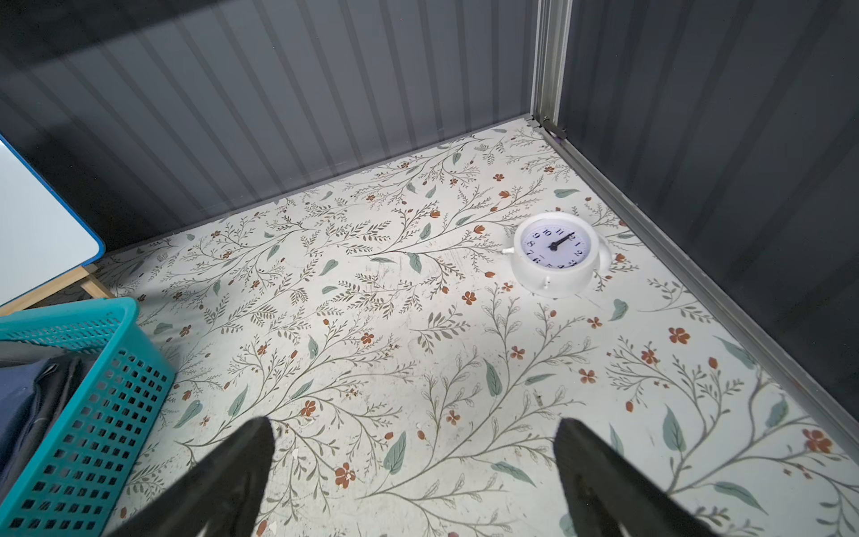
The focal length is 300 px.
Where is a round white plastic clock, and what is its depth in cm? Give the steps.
Location: (559, 250)
Opposite edges: (519, 283), (589, 225)
Size in the image = √((589 − 519)² + (283 − 225)²) = 91 px
Real size ≈ 9.4 cm
Depth = focal length × real size / size in the image = 300 × 9.4 / 91 = 31.0 cm
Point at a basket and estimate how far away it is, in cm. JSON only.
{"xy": [67, 489], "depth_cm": 26.2}
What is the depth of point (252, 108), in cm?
49.9
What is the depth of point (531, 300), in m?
0.33
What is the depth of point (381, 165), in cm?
56.1
